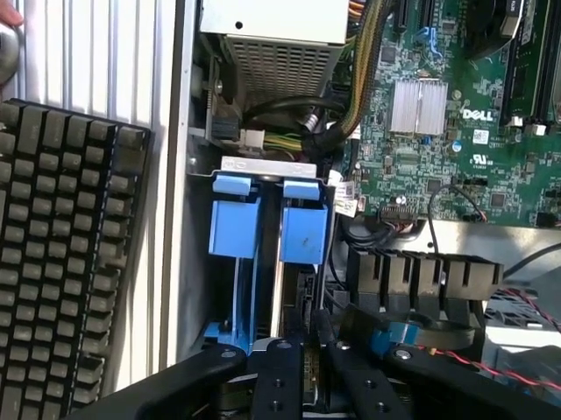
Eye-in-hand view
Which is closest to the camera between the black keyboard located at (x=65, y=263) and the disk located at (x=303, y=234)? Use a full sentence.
Of the black keyboard located at (x=65, y=263) and the disk located at (x=303, y=234), the one in front from the camera's view is the disk.
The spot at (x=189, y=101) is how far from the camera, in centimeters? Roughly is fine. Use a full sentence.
The estimated depth of the spot at (x=189, y=101) from the camera is 15 cm.
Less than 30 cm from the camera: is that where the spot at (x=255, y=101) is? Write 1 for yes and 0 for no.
1
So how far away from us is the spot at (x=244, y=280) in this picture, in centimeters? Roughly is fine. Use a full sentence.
From the viewpoint of this photo, the spot at (x=244, y=280) is 20 cm away.
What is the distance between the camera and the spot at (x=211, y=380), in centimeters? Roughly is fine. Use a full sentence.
The spot at (x=211, y=380) appears at a camera distance of 9 cm.
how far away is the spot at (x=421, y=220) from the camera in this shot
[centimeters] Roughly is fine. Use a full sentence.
The z-distance from the camera to the spot at (x=421, y=220) is 31 cm.
